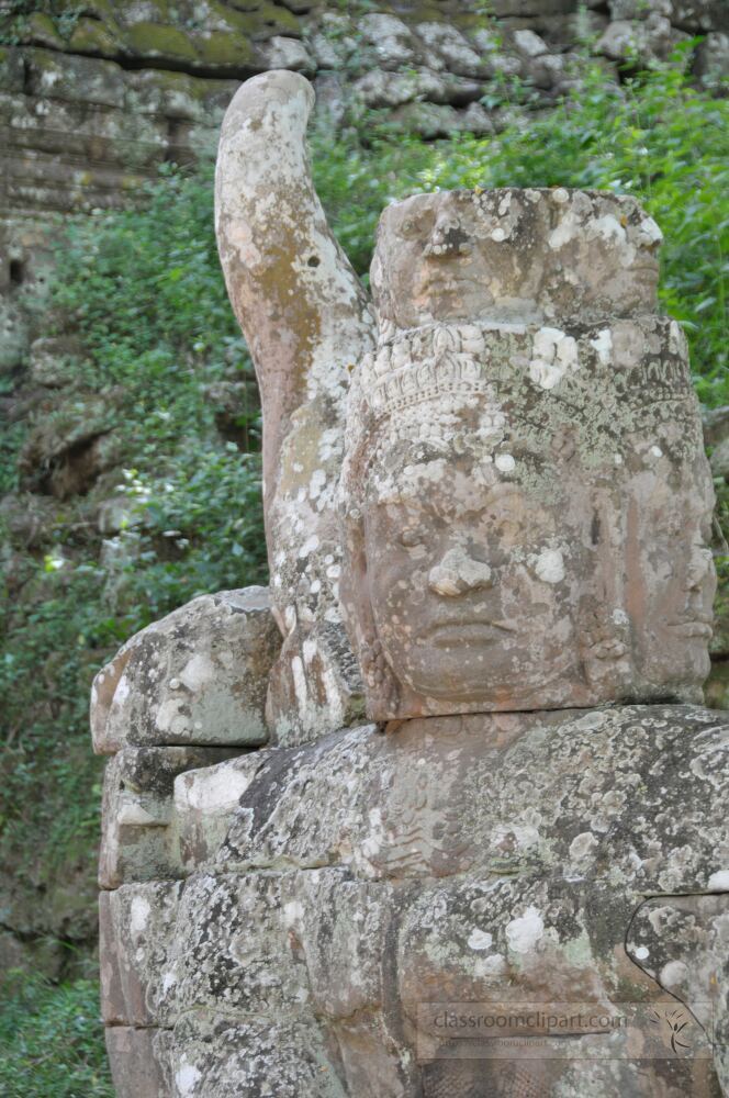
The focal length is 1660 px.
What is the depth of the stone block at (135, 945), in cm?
415.2
